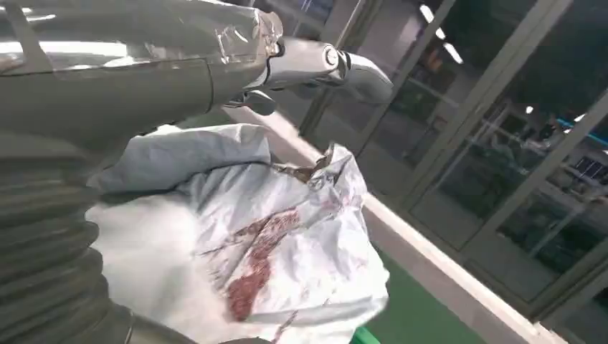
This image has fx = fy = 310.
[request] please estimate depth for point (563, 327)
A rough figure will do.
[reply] 1.4 m
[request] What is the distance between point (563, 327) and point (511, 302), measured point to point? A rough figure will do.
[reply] 0.2 m
